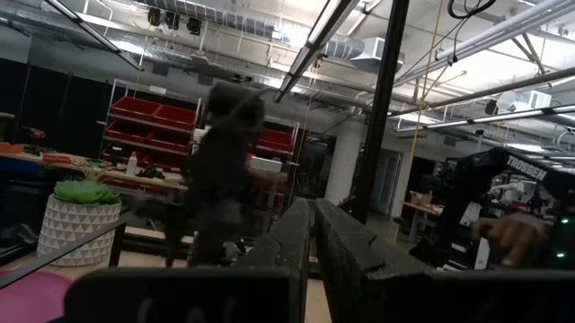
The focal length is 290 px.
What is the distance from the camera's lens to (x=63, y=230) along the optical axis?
0.562m

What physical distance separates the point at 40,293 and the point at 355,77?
161.96 inches

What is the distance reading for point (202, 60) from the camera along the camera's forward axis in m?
4.043

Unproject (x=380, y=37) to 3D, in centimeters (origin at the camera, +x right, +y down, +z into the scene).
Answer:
(104.0, -145.3, 330.9)

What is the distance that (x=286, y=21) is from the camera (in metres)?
3.267

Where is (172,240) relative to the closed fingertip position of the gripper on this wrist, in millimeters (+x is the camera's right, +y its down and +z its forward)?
(-164, 82, 269)

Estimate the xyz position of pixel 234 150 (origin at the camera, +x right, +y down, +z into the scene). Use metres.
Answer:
(-0.060, -0.015, 0.321)

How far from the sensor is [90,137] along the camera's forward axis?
335.5cm

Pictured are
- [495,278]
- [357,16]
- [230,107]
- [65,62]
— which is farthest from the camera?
[65,62]

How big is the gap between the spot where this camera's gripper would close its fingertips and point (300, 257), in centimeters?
4.6

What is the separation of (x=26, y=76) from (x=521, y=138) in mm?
6553

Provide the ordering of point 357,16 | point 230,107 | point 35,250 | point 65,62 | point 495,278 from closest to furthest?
point 495,278
point 230,107
point 35,250
point 357,16
point 65,62

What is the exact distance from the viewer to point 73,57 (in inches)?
150.00

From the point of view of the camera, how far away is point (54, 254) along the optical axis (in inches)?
9.63

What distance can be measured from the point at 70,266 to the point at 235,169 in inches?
18.84

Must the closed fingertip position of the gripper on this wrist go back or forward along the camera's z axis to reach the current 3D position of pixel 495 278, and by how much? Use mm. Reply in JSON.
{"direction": "back", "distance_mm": 74}

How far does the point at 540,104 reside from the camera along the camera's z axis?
3.610 meters

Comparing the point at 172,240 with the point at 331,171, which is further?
the point at 331,171

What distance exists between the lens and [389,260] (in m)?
0.061

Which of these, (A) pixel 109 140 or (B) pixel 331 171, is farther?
(B) pixel 331 171

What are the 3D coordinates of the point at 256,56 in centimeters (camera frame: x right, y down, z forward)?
(-45.3, -146.9, 397.5)

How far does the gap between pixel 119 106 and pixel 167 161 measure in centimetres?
86.5

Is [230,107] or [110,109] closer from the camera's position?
[230,107]

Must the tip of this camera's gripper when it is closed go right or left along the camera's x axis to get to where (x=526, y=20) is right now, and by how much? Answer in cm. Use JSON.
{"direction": "right", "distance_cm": 180.0}

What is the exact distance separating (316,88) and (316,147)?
90.8 cm

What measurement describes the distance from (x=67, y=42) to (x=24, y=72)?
2.550ft

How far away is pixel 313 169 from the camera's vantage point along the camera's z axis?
4.432 metres
